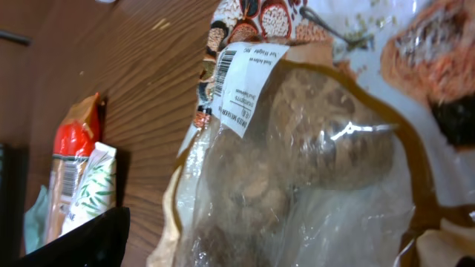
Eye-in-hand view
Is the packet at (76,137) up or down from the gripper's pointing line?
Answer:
Down
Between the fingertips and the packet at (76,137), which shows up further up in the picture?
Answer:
The packet at (76,137)
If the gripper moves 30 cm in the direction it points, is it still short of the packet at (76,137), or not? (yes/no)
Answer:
No
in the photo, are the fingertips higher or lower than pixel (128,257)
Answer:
Higher
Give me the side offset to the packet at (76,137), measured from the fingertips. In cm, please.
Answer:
18.1 cm left
